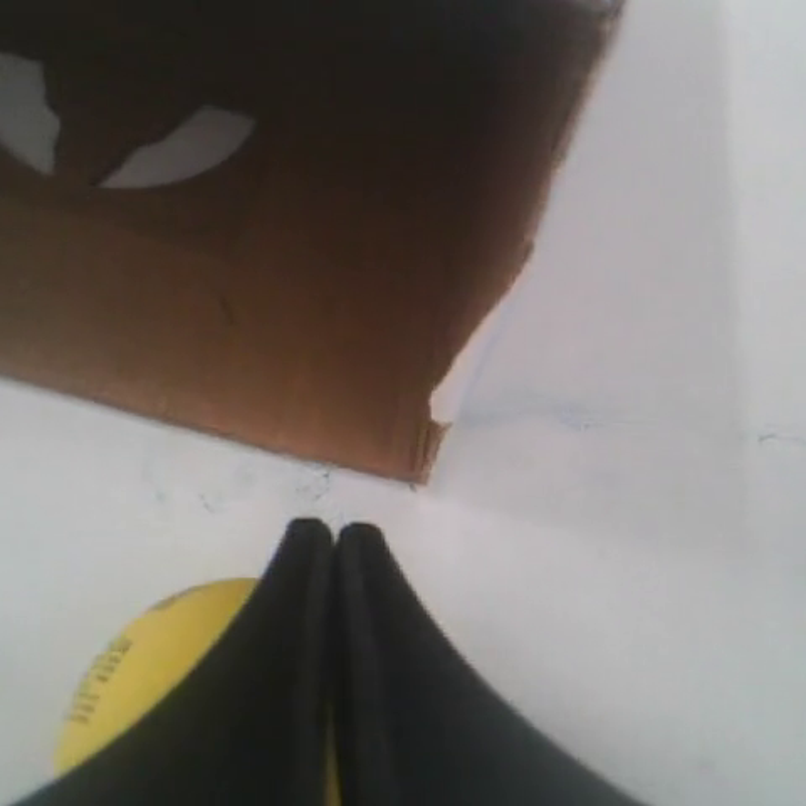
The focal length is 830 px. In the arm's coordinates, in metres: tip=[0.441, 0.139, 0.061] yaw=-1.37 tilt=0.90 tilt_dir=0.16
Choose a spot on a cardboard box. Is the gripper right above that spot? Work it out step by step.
Cardboard box: at (240, 219)
Spot straight below the gripper: (307, 669)
Offset right in the picture: about -0.021 m
Offset up in the picture: about 0.117 m
Picture right, in the arm's axes = (cos(yaw), sin(yaw)) = (cos(-1.37), sin(-1.37)) = (0.199, -0.980)
Picture up, in the arm's axes = (-sin(yaw), cos(yaw)) = (0.980, 0.199)
Move = offset right * picture right + offset up * picture up = -0.021 * (0.199, -0.980) + 0.117 * (0.980, 0.199) = (0.110, 0.044) m
New position = tip + move = (0.441, 0.139) + (0.110, 0.044) = (0.551, 0.183) m
Distance to move = sqrt(0.110^2 + 0.044^2) = 0.118 m
Lined up (within 0.02 m)? 0.118 >= 0.02, so no
